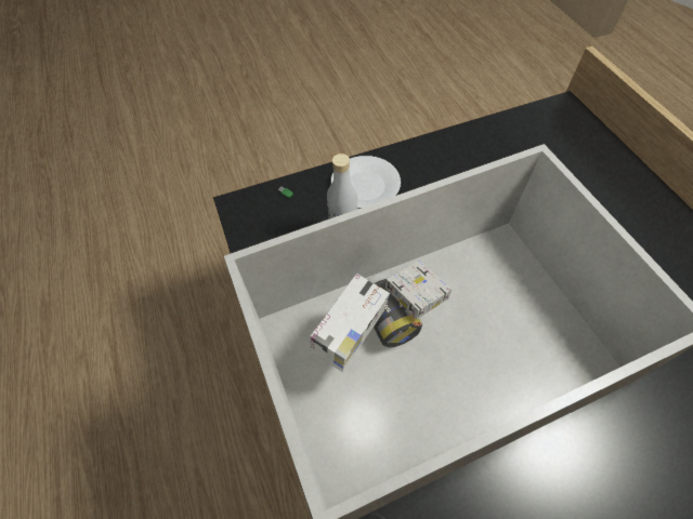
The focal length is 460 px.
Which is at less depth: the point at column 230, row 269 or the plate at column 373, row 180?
point at column 230, row 269

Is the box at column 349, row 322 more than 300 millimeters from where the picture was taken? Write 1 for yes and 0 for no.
1

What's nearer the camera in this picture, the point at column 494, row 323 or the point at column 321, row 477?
point at column 321, row 477

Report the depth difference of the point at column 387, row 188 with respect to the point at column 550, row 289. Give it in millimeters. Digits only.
144

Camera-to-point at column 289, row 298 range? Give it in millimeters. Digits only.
879

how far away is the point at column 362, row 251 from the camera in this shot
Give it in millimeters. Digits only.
848

